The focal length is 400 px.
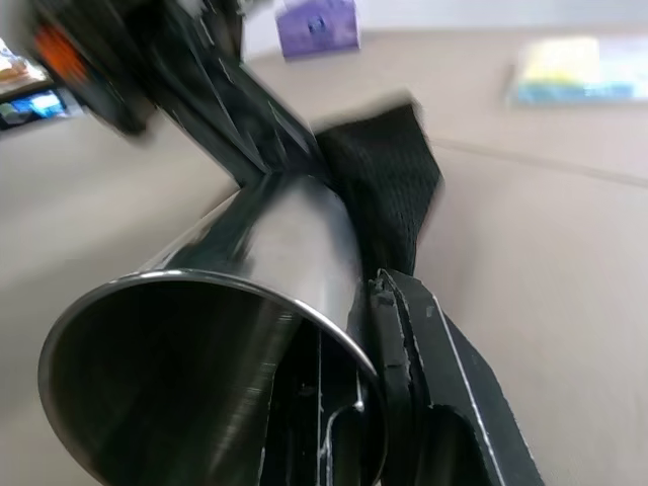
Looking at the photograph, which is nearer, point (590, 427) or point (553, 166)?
point (590, 427)

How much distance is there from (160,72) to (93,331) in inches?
3.43

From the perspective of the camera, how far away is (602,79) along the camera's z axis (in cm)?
28.0

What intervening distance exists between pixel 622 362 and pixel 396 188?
86 millimetres

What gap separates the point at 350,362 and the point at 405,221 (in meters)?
0.062

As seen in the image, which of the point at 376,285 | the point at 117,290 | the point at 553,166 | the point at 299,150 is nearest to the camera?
the point at 117,290

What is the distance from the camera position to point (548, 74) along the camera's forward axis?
297mm

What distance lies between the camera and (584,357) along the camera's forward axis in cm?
12.2

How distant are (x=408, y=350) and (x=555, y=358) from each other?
8.5 centimetres

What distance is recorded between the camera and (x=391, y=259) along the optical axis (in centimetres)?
11.0

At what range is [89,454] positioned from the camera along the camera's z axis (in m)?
0.067

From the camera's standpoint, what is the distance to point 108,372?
71 mm

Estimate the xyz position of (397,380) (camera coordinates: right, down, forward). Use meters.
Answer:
(0.012, 0.021, 0.060)

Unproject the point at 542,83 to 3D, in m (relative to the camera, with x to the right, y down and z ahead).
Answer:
(0.168, -0.120, 0.297)

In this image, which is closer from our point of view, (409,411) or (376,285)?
(409,411)

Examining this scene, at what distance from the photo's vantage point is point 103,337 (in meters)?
0.069

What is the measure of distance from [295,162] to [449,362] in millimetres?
73

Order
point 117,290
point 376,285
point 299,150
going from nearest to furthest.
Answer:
point 117,290, point 376,285, point 299,150

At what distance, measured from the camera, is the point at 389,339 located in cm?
6.5

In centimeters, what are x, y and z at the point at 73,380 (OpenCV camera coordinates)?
(-4.1, 2.3, 6.4)

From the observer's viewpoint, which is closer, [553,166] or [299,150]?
[299,150]

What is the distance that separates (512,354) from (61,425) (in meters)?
0.123

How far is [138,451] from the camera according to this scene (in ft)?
0.239
